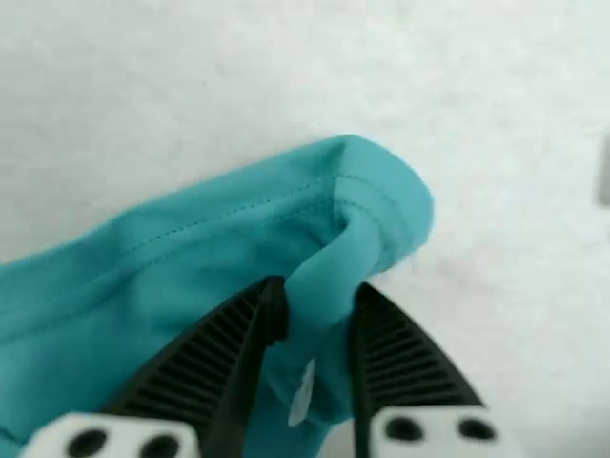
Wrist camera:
- How far are the spot at pixel column 80, row 333 and the spot at pixel column 392, row 34 from each other, in inches? Reply in plain English.
- Best guess: 5.3 inches.
- How far are the spot at pixel column 292, row 76 and the spot at pixel column 343, row 146 from each other, in inches? Reply in plain English.
- Best guess: 0.9 inches.
- How far are the spot at pixel column 154, row 159 and the spot at pixel column 356, row 166 from each other, in inches? Reply in plain English.
- Best guess: 2.4 inches.
- From the camera, how far is the spot at pixel column 343, row 146, in inches? Reply in plain English.
- Looks like 4.9 inches.
- Find the distance between the spot at pixel column 356, row 394 and the camera. Answer in inches. Reply in plain English.
- The camera is 3.6 inches from the spot at pixel column 356, row 394.
